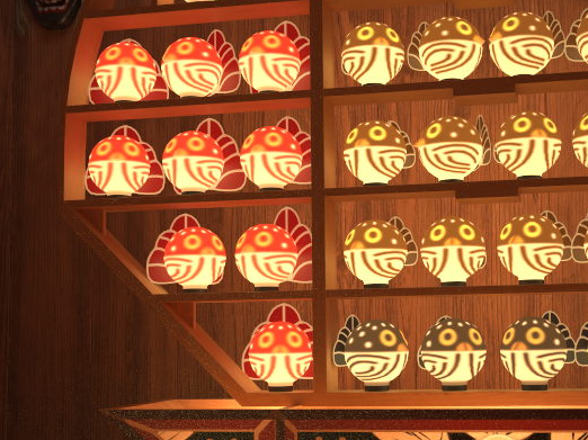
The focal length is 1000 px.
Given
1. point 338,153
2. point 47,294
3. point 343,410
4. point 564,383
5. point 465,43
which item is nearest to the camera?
point 343,410

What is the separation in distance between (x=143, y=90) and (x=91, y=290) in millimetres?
842

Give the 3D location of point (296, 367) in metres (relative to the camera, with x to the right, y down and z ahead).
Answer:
(0.01, 0.32, 2.16)

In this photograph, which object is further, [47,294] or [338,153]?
[47,294]

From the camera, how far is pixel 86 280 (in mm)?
2990

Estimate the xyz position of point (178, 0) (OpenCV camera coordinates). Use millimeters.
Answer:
(-338, -649, 3006)

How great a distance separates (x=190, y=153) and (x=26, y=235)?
3.32 feet

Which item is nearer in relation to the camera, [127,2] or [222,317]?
[222,317]

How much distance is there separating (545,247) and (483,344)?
245mm

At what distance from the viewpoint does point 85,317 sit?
298cm

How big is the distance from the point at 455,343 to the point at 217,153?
0.69 metres

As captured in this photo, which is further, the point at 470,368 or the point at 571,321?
the point at 571,321

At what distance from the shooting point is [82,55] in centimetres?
240

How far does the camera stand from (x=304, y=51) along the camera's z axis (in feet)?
7.63

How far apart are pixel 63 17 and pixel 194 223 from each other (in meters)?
1.03

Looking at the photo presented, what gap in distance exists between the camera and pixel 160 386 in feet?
9.47

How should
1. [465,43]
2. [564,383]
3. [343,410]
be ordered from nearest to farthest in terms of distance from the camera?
[343,410]
[465,43]
[564,383]

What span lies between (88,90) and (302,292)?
2.46 ft

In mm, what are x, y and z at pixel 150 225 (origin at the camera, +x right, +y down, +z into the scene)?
(-416, 18, 2951)

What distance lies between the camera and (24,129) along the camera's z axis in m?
3.10

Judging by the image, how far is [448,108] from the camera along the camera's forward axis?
2.75m

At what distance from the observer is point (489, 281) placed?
266 centimetres

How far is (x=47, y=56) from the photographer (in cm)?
311
